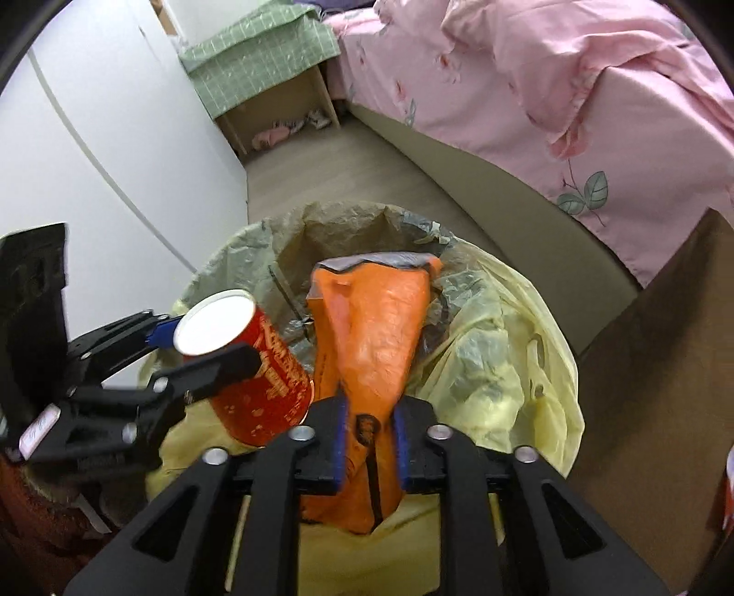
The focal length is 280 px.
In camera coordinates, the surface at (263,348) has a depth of 13.3 centimetres.
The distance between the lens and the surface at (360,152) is 112.4 centimetres.
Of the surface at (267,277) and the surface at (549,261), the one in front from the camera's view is the surface at (267,277).
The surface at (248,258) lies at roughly 19.6 centimetres from the camera.
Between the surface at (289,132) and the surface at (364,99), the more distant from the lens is the surface at (289,132).
